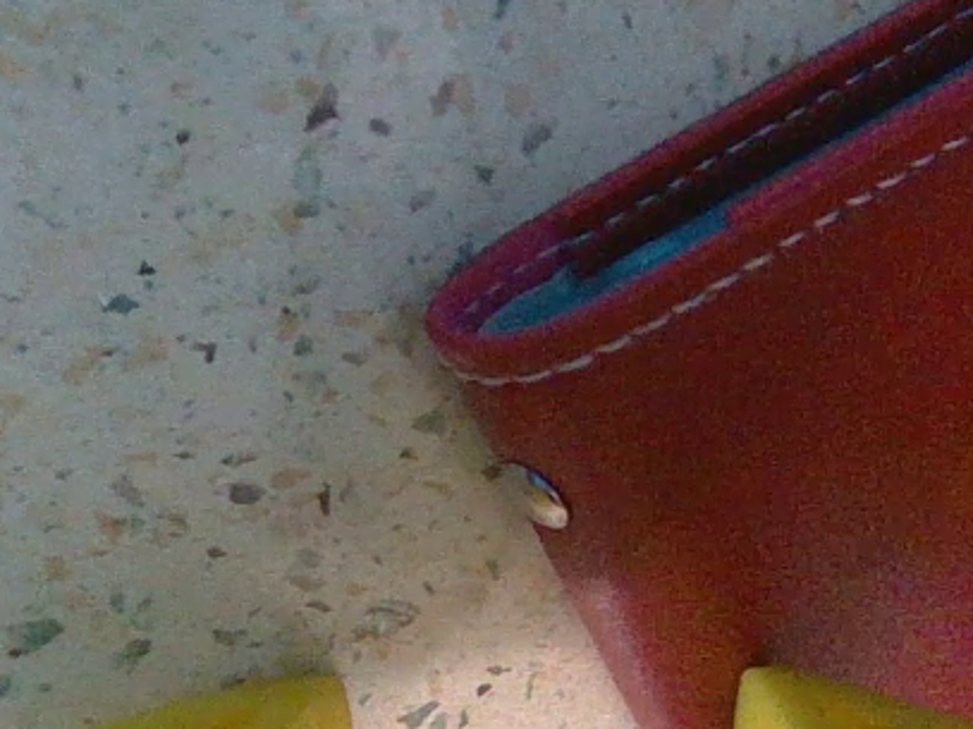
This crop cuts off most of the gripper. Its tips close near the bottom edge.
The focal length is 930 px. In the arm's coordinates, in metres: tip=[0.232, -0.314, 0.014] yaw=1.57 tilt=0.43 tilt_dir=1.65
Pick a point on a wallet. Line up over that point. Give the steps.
Wallet: at (806, 371)
Where the gripper would land: (515, 675)
Error right in the image: about 0.019 m
Error up in the image: about 0.038 m
Image right, in the arm's axes = (cos(yaw), sin(yaw)) = (cos(1.57), sin(1.57)) = (0.001, 1.000)
Image up, in the arm's axes = (-sin(yaw), cos(yaw)) = (-1.000, 0.001)
Move = error right * image right + error up * image up = 0.019 * (0.001, 1.000) + 0.038 * (-1.000, 0.001) = (-0.038, 0.019) m
Target = tip + move = (0.232, -0.314) + (-0.038, 0.019) = (0.194, -0.295) m
Length of the move = sqrt((-0.038)^2 + 0.019^2) = 0.042 m
Lined up before moving (within 0.02 m)? 0.042 >= 0.02, so no
